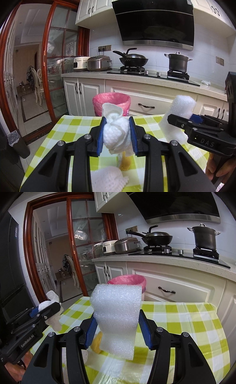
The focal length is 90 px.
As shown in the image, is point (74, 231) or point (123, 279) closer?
point (123, 279)

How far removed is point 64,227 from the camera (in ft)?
10.485

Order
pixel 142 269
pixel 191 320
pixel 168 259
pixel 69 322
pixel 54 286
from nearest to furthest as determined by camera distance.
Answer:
pixel 191 320 → pixel 69 322 → pixel 168 259 → pixel 142 269 → pixel 54 286

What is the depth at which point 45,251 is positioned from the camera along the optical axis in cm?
224.5

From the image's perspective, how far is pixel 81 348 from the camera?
0.061 metres

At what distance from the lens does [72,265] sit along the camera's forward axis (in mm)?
2299

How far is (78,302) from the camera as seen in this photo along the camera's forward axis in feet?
1.774

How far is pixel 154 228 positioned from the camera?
2.953 feet

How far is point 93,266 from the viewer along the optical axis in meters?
1.540

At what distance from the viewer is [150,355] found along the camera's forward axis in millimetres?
198

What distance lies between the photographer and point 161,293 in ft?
1.881

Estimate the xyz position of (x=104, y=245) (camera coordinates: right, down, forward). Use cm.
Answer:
(-21.9, -67.7, 125.7)

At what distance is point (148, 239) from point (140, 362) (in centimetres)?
78.9

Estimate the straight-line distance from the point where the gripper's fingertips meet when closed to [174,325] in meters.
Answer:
0.266

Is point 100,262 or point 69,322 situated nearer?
point 69,322

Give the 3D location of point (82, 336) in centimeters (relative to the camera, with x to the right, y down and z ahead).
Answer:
(-3.3, 4.2, 6.9)

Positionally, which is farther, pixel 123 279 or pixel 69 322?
pixel 123 279

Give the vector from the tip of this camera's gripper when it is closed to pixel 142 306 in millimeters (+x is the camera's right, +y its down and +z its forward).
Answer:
(114, 41, 289)

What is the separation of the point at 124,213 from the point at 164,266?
1.296m

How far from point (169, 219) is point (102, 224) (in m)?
1.216

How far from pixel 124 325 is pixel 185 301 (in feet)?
1.691

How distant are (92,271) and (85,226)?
2.760 feet

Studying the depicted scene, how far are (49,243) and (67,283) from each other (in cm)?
291.0

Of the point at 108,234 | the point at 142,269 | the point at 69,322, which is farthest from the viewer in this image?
the point at 108,234

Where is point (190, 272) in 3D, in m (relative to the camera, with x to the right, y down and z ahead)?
(0.369, -0.087, 0.351)

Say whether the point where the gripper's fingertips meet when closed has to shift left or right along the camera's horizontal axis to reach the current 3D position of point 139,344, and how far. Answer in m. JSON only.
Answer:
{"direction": "right", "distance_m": 0.063}

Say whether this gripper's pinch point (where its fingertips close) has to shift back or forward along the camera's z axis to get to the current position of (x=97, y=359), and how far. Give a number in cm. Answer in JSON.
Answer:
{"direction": "forward", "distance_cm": 7.9}
